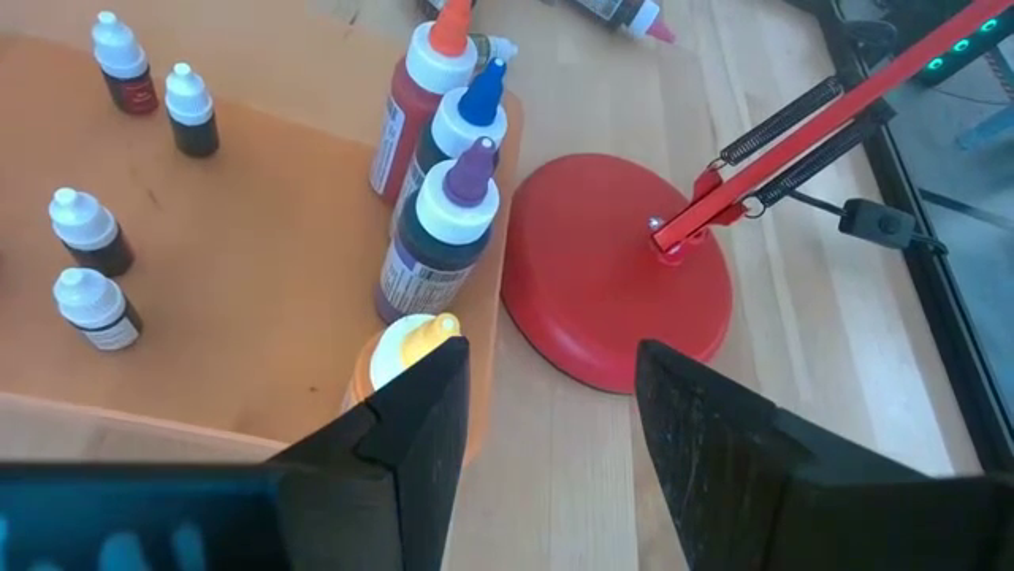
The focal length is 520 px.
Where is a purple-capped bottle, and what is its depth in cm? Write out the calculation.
Location: (446, 221)
Edge pixels: (403, 212), (481, 251)
Span in pixels = sqrt((481 - 403)^2 + (251 - 212)^2) = 87 px
Physical span ≈ 3.1 cm
Distance = focal length * physical span / span in pixels = 520 * 3.1 / 87 = 18.5 cm
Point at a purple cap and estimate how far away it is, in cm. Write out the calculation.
Location: (466, 183)
Edge pixels: (460, 205), (480, 139)
Span in pixels = sqrt((480 - 460)^2 + (205 - 139)^2) = 69 px
Physical span ≈ 2.3 cm
Distance = focal length * physical span / span in pixels = 520 * 2.3 / 69 = 17.3 cm
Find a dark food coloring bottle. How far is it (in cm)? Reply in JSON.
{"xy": [86, 227], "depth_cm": 18.3}
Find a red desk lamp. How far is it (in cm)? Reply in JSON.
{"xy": [618, 283], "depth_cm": 27.8}
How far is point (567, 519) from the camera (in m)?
0.240
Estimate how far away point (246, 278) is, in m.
0.234
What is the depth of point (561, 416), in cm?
26.2
